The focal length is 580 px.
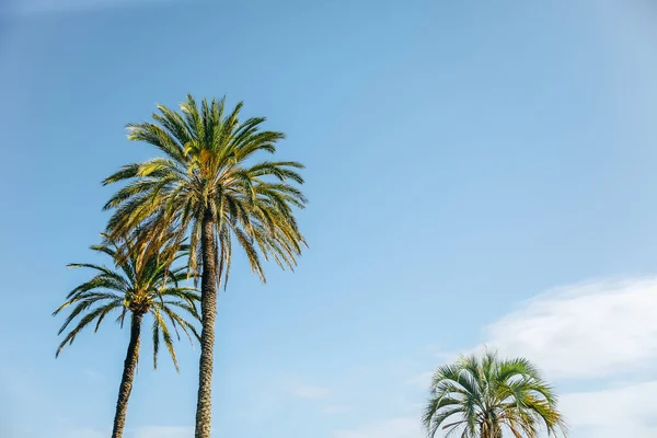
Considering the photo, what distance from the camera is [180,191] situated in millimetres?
23625

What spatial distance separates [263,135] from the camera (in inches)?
993

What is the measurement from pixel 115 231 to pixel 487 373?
54.2 ft

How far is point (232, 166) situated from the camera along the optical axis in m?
24.8

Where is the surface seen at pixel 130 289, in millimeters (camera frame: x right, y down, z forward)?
(-10194, 3643, 29953)

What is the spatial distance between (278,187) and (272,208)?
1.40 metres

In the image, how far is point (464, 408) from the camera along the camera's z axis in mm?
24547

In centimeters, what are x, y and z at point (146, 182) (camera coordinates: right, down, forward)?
(-741, -149, 2361)

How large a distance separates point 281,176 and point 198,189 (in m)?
3.60

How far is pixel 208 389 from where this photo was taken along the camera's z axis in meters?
21.4

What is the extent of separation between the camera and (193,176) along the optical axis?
2405 cm

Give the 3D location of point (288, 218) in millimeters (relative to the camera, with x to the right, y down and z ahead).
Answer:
(-1700, -23, 24703)

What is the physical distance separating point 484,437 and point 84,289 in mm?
20465

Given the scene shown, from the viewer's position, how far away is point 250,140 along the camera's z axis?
82.2ft

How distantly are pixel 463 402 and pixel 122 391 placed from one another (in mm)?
16614

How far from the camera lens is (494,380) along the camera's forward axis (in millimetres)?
24562

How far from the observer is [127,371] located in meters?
29.2

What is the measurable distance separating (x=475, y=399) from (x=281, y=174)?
1265 cm
